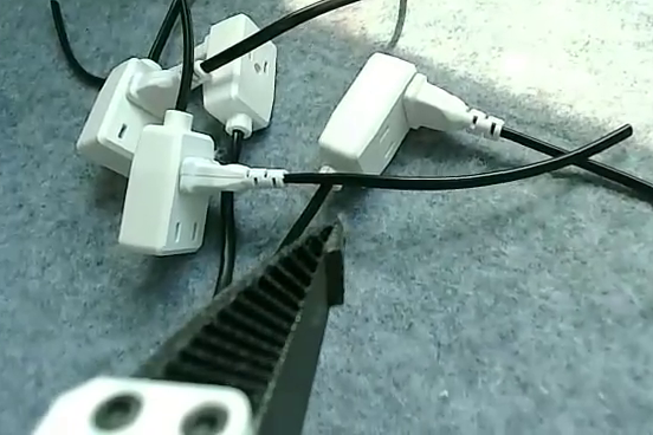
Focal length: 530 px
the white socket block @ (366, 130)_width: 30 mm
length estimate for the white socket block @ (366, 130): 50 mm
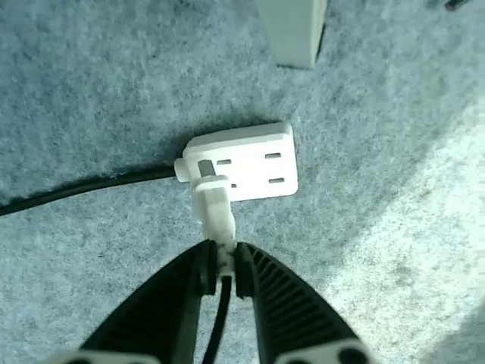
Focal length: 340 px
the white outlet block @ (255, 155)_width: 33 mm
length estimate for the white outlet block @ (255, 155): 56 mm
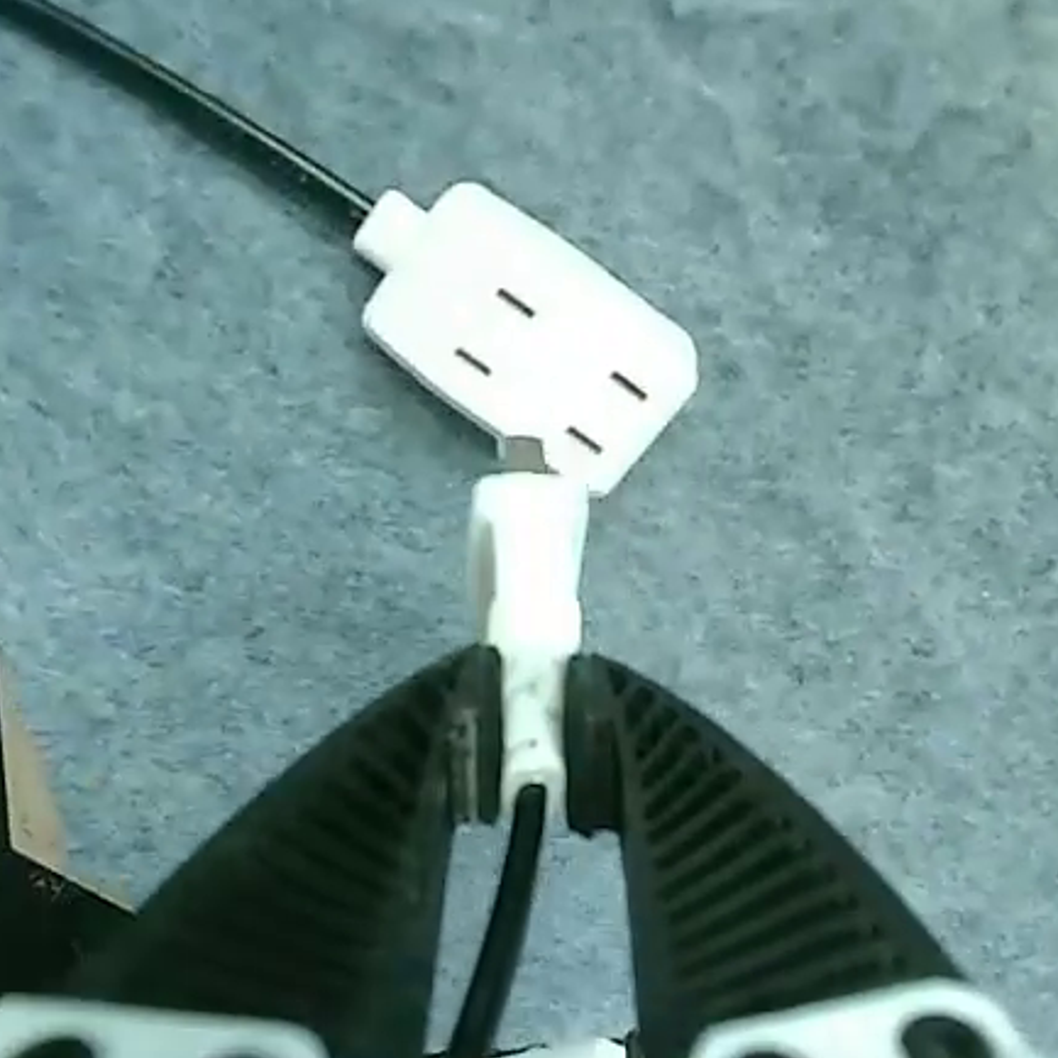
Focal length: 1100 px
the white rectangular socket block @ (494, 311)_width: 31 mm
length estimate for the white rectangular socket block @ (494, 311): 56 mm
